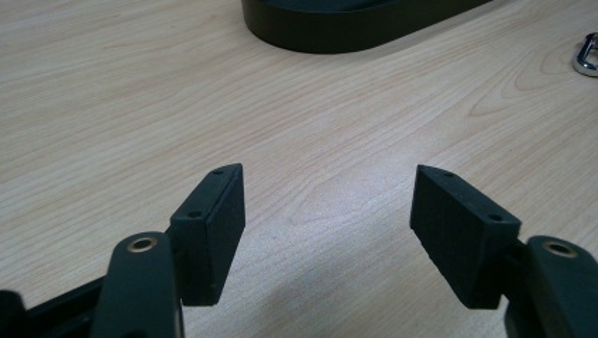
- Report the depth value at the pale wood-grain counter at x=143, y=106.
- Roughly 8.0 inches
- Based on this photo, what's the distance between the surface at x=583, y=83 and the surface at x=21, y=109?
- Roughly 14.6 inches
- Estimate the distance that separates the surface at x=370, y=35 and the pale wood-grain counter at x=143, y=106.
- Roughly 6.6 inches
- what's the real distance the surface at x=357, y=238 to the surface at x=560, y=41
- Roughly 9.2 inches
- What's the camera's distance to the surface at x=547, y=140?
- Roughly 6.7 inches
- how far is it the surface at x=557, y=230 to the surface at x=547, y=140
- Roughly 2.4 inches
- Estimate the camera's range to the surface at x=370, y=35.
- Roughly 8.9 inches
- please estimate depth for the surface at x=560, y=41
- Roughly 9.1 inches
